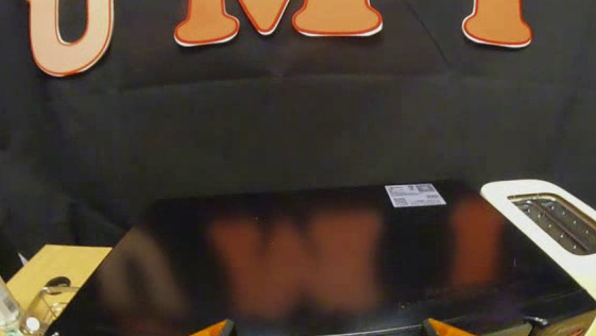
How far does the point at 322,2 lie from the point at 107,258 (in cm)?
51.2

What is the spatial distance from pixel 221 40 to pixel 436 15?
367 mm

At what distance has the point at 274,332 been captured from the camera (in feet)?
0.485

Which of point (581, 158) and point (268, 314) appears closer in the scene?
point (268, 314)

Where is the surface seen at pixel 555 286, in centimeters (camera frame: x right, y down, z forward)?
(14.8, 7.7, 15.0)

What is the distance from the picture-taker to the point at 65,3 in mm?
523

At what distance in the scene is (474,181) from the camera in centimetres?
61.5

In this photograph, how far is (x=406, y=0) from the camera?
504 millimetres

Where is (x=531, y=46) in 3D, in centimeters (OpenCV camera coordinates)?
(43.4, -27.6, 51.4)

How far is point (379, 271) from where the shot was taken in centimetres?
18.8

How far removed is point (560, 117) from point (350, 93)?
0.444 meters

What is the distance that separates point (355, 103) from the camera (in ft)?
1.886

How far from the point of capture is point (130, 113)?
60.9 centimetres

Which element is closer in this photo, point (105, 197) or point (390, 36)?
point (390, 36)

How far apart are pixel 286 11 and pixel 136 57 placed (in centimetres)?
28.7

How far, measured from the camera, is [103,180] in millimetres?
678

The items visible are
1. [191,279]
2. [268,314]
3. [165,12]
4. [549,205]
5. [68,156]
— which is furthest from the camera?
[68,156]

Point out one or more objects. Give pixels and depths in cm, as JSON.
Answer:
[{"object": "toaster oven", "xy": [328, 280], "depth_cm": 18.5}]
